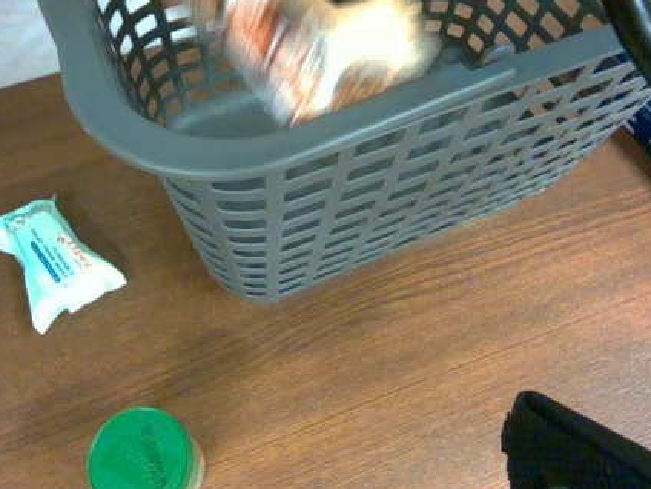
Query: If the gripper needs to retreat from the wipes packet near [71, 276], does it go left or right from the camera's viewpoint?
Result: Right.
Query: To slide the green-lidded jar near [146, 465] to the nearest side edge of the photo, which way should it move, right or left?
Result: Left.
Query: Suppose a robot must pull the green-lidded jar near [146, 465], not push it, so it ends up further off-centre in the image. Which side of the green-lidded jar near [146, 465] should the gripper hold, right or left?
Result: Left.
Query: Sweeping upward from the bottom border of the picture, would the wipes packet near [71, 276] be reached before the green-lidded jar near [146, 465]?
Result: No.
